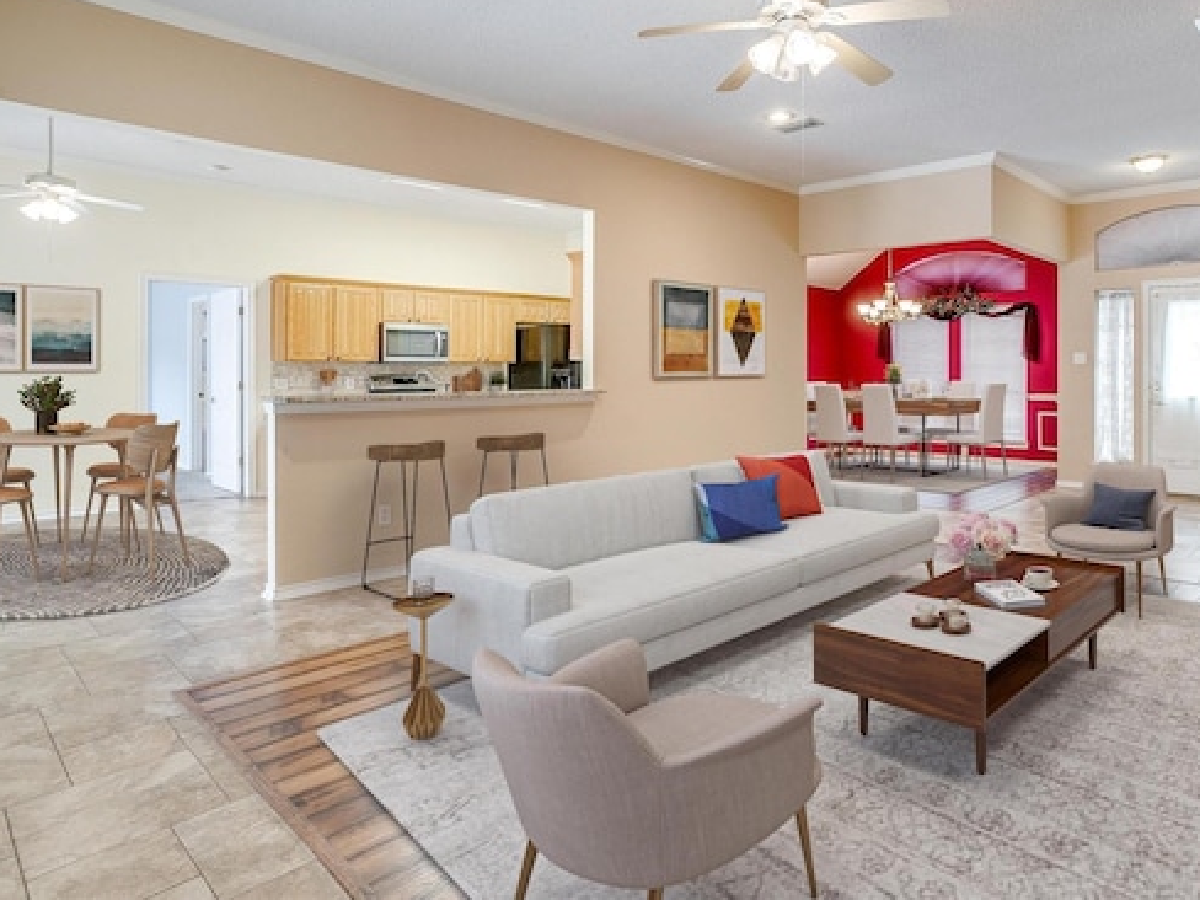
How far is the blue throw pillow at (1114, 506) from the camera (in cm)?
442.2
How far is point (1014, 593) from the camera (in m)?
3.057
